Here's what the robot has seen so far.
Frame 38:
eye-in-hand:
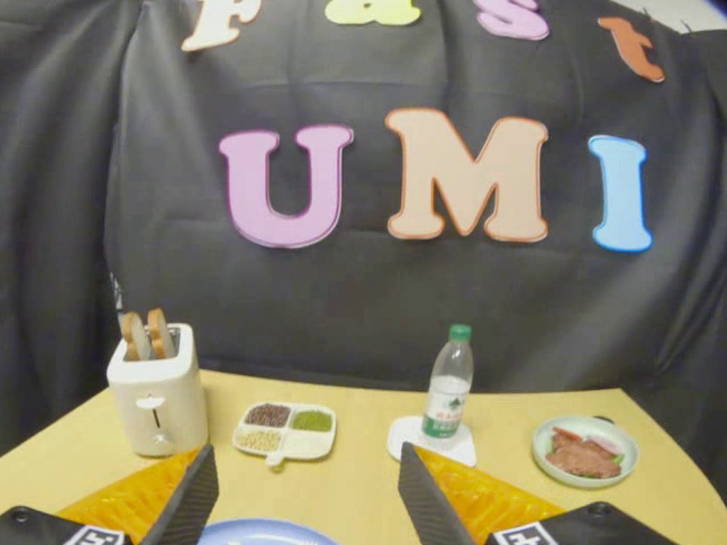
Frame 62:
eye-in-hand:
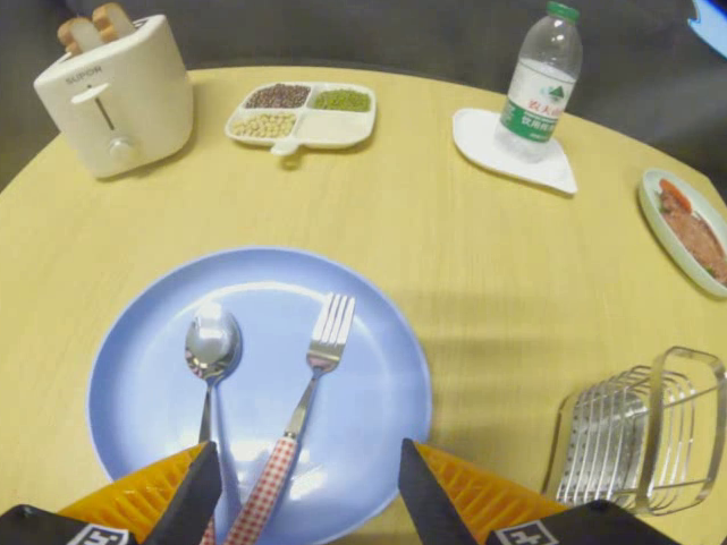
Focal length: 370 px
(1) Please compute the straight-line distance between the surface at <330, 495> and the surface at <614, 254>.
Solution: 33.8 cm
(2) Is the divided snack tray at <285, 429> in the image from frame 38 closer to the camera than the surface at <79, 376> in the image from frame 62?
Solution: no
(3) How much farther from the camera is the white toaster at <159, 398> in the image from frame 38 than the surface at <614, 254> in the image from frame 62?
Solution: 11.4 cm
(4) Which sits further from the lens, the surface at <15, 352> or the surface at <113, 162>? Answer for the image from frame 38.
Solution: the surface at <113, 162>
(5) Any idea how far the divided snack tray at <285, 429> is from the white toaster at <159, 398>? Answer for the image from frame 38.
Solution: 22.2 cm
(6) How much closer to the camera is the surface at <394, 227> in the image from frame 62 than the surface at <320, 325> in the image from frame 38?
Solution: 49.6 cm
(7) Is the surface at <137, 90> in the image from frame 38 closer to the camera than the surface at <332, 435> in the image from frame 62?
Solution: no
